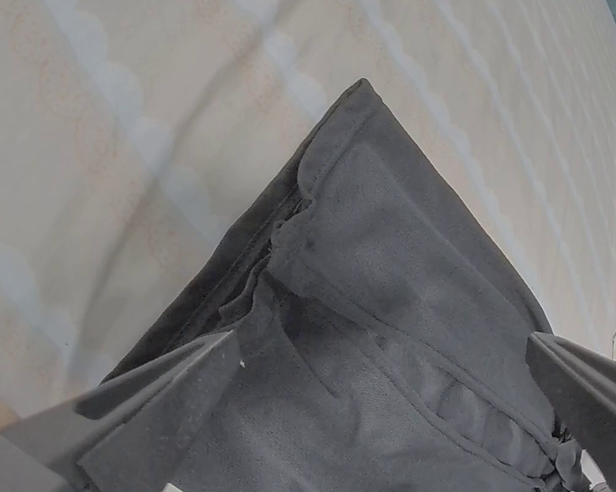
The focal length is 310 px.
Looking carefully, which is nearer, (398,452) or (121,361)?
(121,361)

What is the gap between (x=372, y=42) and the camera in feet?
0.539

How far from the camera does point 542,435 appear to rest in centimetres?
24.8

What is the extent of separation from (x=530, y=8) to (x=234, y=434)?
49.3cm

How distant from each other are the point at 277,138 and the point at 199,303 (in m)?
0.081

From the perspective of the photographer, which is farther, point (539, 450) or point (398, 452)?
point (539, 450)

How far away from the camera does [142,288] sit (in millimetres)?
126

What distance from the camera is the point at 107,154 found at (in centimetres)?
11.5

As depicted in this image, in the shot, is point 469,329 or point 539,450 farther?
point 539,450

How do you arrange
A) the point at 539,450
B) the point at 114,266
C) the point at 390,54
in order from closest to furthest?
the point at 114,266, the point at 390,54, the point at 539,450

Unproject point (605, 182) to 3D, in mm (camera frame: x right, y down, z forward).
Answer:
(470, -84, 354)

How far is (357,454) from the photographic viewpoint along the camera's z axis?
16.1 cm

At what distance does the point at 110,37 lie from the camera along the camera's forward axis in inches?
4.25

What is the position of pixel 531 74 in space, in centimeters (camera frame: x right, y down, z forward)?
(23.6, -18.1, 24.8)

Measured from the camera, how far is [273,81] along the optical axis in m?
0.142

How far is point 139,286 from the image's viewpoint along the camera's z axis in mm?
125

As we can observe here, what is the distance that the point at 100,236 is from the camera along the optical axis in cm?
11.7

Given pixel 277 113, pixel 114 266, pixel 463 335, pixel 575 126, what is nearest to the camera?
pixel 114 266

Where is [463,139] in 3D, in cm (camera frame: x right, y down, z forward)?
(11.3, -7.7, 20.2)

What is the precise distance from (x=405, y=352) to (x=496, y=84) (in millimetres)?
234

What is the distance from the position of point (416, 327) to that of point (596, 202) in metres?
0.395

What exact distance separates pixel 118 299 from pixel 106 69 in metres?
0.092

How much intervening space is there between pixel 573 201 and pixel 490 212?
0.191m
